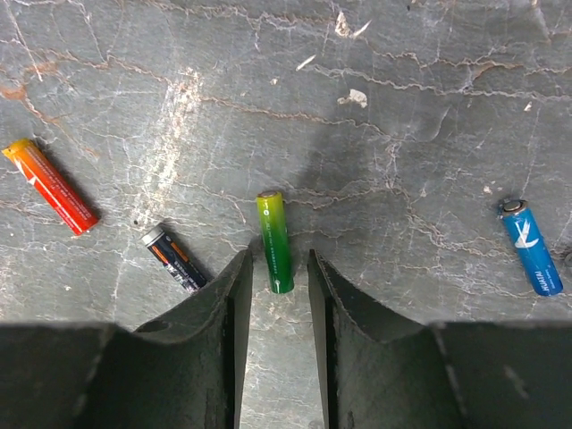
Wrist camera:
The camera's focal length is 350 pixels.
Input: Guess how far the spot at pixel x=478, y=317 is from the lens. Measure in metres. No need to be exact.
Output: 0.16 metres
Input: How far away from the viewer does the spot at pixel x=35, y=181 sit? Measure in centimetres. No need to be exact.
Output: 14 centimetres
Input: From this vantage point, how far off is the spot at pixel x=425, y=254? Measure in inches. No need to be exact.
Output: 6 inches
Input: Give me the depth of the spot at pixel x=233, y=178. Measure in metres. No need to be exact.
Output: 0.14 metres
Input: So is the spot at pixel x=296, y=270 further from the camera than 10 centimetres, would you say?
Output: Yes
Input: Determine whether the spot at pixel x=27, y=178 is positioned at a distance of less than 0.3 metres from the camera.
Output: Yes
